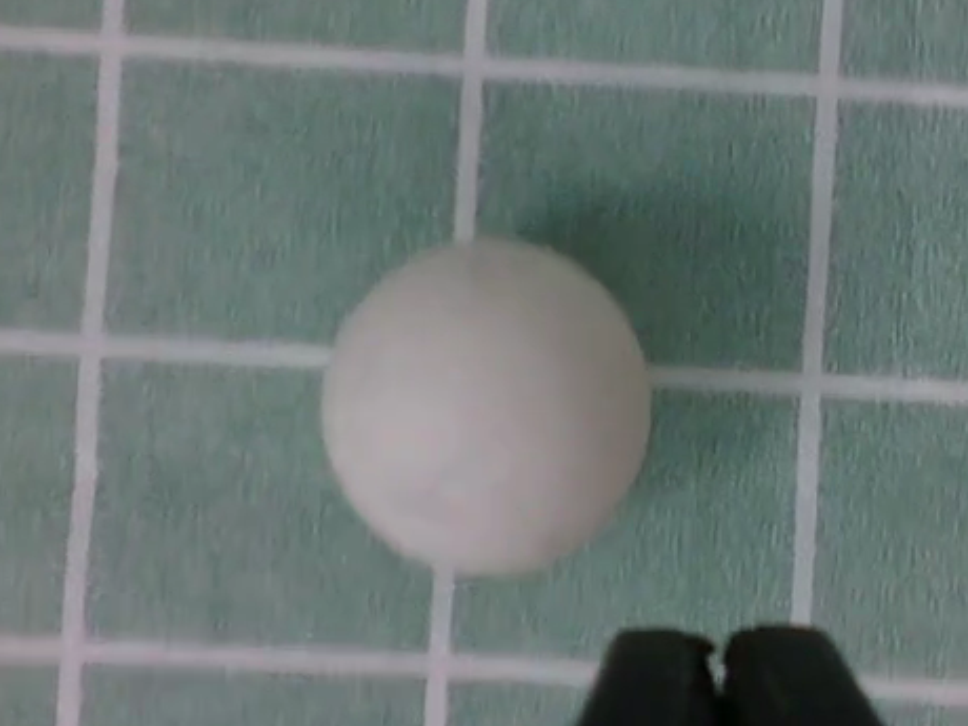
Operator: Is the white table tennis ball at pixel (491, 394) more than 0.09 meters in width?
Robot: nope
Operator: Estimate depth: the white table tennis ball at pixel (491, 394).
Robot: I'd estimate 21.6 centimeters.
